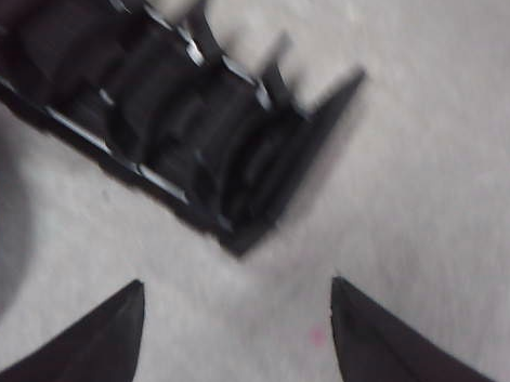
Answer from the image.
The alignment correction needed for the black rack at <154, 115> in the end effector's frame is 51 mm to the left and 0 mm up.
